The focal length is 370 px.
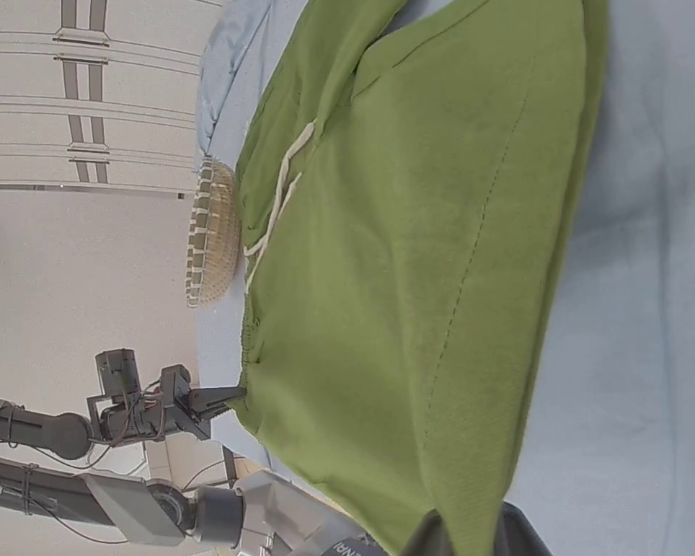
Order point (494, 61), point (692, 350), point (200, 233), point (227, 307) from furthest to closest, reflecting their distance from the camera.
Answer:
point (227, 307) > point (200, 233) > point (494, 61) > point (692, 350)

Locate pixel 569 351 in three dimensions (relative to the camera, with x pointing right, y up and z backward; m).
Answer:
(0.091, -0.030, -0.134)

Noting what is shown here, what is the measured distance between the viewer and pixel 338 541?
0.28m

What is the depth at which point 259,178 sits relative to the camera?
0.49 metres

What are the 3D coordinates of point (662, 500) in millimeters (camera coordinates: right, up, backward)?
(114, -85, -92)

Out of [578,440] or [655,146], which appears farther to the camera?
[578,440]

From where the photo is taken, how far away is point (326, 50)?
1.110ft

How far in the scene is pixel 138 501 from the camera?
42.7 cm

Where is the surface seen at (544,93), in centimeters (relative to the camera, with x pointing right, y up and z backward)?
(7.4, 7.7, -12.9)

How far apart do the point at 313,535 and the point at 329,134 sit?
0.35 metres

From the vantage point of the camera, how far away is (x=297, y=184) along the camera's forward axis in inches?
14.39

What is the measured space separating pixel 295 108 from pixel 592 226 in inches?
13.92

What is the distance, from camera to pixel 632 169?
4.43 inches

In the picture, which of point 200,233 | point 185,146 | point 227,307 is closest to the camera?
point 200,233

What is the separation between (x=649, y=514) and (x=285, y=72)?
0.52 metres

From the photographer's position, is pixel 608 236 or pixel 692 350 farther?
pixel 608 236

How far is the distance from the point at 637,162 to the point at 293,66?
1.310ft

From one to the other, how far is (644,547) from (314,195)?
0.32m

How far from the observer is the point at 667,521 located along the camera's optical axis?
3.47 inches

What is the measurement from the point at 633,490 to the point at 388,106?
23.8 cm

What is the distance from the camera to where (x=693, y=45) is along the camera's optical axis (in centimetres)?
8.8

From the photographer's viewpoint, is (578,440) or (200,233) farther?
(200,233)

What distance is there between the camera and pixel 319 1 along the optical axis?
0.35 meters
